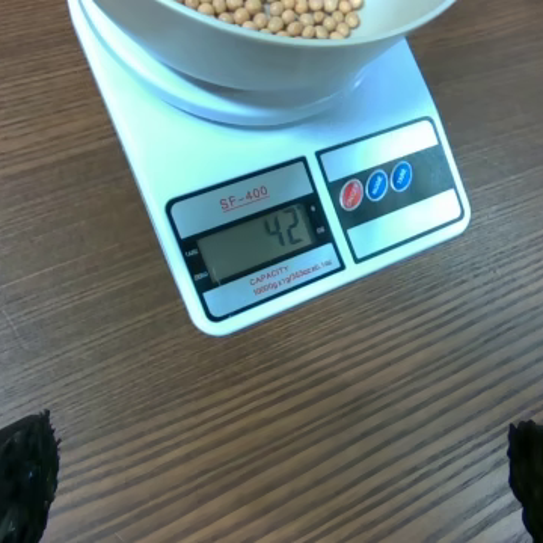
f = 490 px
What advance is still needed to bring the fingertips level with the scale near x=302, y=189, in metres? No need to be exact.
0.15 metres
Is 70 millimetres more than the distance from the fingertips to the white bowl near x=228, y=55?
no
